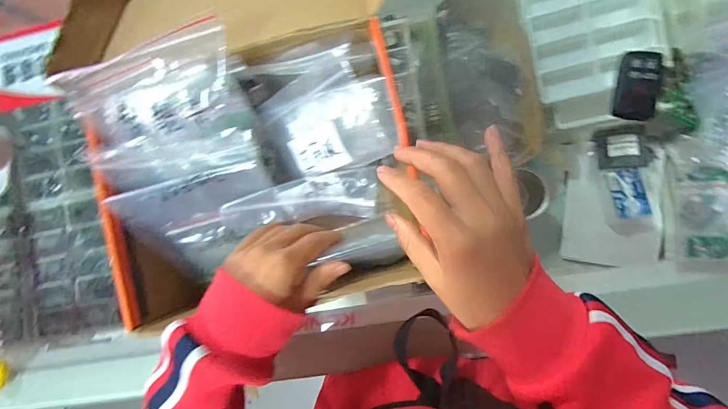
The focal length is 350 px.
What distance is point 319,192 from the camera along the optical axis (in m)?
0.33

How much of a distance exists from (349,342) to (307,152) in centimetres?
28.6

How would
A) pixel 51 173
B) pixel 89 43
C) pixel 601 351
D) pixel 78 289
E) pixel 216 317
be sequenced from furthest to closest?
pixel 78 289, pixel 51 173, pixel 89 43, pixel 216 317, pixel 601 351

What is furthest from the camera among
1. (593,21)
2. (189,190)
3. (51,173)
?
(51,173)

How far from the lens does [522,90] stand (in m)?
0.58

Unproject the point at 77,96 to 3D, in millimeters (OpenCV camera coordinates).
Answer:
(-242, -91, 299)

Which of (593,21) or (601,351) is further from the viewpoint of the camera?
(593,21)

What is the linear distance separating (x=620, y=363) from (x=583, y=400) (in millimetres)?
29

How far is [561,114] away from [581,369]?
0.49m

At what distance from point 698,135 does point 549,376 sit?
11.51 inches

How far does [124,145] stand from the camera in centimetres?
30.5

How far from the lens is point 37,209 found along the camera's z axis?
0.63 m

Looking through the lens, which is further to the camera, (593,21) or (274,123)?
(593,21)

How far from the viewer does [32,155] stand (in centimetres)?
60.0

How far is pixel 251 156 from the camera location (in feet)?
0.97

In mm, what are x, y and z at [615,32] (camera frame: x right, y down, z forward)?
(379, -258, 531)

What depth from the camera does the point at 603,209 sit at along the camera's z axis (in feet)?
1.92

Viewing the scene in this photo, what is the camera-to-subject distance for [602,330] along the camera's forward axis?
199mm

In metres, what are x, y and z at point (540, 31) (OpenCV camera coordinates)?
(0.276, -0.270, 0.551)

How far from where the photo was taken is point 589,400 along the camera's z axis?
19.7cm

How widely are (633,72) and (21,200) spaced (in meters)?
0.88

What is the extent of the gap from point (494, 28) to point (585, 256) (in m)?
0.42
